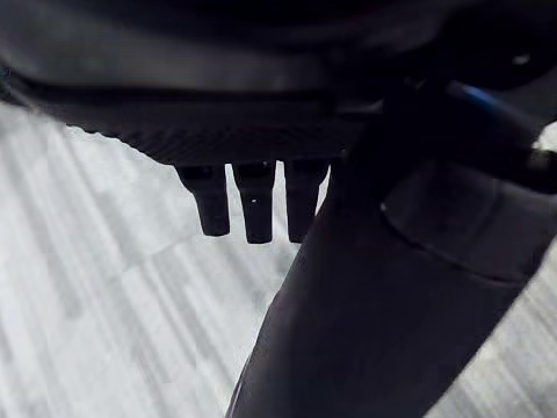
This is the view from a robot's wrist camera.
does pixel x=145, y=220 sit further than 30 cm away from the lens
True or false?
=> True.
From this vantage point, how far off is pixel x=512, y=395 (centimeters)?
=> 61.4 cm.
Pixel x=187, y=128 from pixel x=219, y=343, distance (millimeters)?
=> 623 mm.
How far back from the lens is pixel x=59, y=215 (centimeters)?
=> 72.3 cm.
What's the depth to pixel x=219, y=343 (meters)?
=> 0.623 m.
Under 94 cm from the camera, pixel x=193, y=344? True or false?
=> True.
